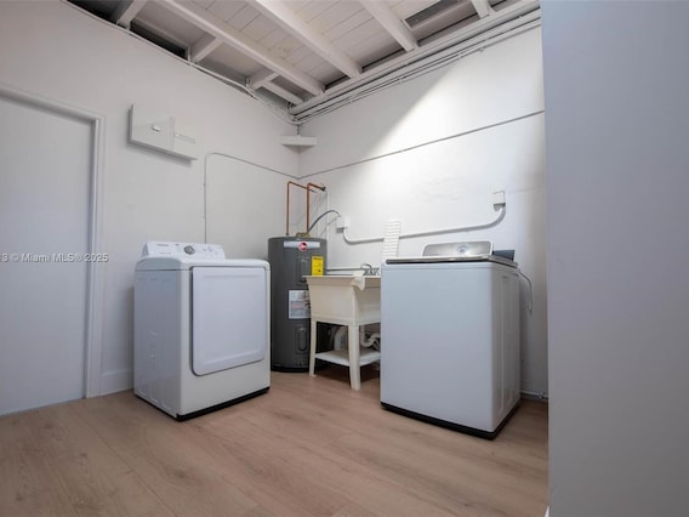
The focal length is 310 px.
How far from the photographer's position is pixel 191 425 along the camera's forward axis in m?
1.53

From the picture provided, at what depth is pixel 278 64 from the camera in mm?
2551

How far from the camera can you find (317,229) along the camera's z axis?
10.4ft

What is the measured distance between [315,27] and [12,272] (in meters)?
2.42

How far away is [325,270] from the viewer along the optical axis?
2.67m

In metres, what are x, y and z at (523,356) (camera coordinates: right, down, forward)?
(1.12, 0.61, 1.96)

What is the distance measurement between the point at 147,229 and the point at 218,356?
43.2 inches

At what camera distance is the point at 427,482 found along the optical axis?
43.5 inches

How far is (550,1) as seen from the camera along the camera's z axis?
25.2 inches

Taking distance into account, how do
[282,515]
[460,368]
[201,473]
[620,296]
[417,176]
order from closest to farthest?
1. [620,296]
2. [282,515]
3. [201,473]
4. [460,368]
5. [417,176]

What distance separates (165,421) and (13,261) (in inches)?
47.7

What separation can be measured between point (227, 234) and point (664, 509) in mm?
2678

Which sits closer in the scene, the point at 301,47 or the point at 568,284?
the point at 568,284

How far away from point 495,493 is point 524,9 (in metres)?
2.59

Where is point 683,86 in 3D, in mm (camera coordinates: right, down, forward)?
(548, -278, 509)

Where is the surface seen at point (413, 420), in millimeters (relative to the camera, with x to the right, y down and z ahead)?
(352, 836, 1605)

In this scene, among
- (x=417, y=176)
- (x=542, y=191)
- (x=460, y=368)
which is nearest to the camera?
(x=460, y=368)

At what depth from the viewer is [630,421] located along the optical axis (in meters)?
0.54

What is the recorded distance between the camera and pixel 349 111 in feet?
9.56

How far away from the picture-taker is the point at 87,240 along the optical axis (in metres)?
1.92

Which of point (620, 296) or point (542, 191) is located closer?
point (620, 296)

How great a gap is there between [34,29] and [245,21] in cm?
120

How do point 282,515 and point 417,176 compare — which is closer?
point 282,515
